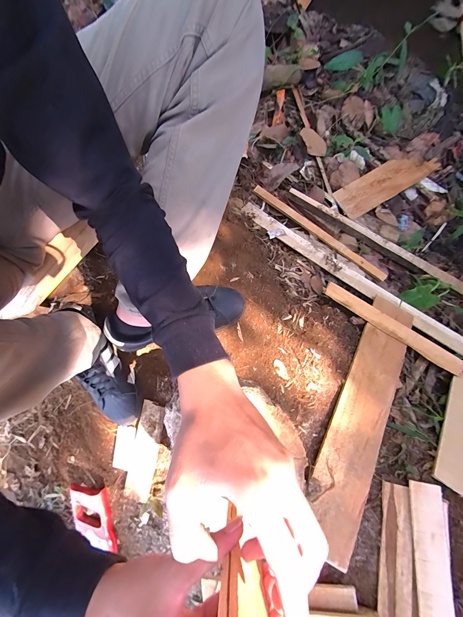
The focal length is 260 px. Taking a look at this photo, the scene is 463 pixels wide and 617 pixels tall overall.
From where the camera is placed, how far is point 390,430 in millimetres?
522

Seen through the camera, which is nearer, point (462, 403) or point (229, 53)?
point (229, 53)

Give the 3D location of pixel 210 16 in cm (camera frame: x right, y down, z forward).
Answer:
(-2.1, -29.0, 25.7)

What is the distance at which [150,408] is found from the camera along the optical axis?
0.518 metres

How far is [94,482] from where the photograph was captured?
532 millimetres

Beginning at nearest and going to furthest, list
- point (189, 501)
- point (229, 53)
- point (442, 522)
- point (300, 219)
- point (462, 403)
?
point (189, 501), point (229, 53), point (442, 522), point (462, 403), point (300, 219)

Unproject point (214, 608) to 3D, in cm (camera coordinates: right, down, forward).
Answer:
(-1.4, 25.3, 21.8)

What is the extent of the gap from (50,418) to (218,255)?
1.814 feet

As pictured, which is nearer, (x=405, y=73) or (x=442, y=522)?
(x=442, y=522)

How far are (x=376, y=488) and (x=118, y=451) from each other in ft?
1.641

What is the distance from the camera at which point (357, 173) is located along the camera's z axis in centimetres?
79.3

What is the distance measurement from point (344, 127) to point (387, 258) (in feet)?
1.446

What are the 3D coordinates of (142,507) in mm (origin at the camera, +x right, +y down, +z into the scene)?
(-171, 385, 499)

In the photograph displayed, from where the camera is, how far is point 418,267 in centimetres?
73.6

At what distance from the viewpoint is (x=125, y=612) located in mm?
187

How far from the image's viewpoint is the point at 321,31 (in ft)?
2.821

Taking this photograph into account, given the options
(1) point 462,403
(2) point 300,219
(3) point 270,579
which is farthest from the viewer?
(2) point 300,219

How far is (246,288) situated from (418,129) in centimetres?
75.1

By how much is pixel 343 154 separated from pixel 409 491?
869 mm

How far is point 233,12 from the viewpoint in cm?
26.0

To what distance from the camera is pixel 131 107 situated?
316 mm

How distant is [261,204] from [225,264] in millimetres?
295
